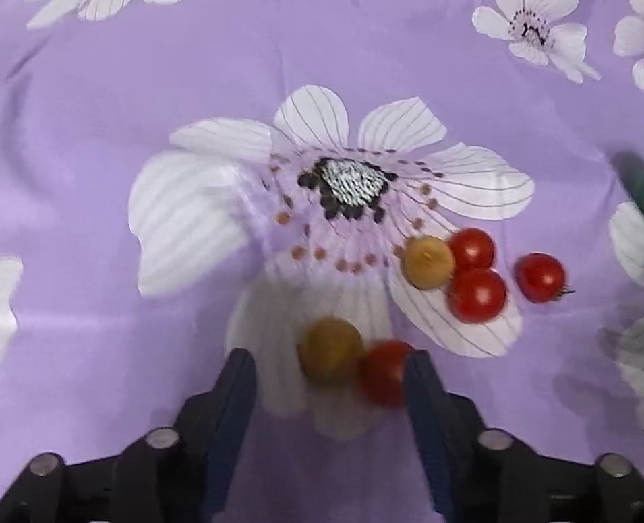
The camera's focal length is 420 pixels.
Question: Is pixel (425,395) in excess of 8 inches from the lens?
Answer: No

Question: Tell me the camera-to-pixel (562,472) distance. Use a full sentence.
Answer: The camera is separated from pixel (562,472) by 2.7 inches.

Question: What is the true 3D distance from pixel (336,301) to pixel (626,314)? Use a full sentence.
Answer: Pixel (336,301) and pixel (626,314) sit about 7.4 inches from each other.

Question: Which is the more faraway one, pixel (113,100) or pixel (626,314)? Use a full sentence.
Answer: Comparing pixel (113,100) with pixel (626,314), the object at greater depth is pixel (113,100).

